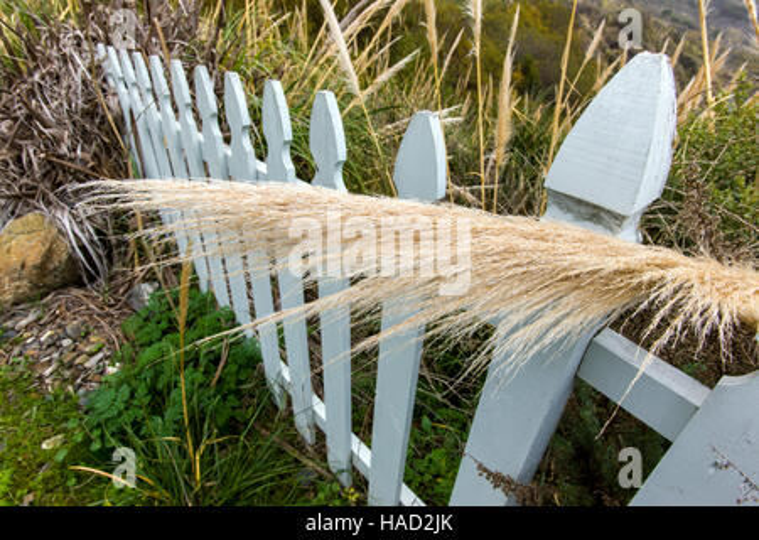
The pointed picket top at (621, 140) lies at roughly forty-eight centimetres from the camera.
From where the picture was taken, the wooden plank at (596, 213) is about fifty-one centimetres away.
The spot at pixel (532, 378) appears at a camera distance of fifty-nine centimetres.
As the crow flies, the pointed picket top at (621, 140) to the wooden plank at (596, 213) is seven centimetres.
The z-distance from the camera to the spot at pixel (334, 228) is fifty-one centimetres.
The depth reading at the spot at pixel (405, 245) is forty-seven centimetres.
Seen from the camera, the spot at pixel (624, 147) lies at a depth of forty-eight centimetres.
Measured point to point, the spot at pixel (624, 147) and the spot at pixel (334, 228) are twenty-eight centimetres apart.
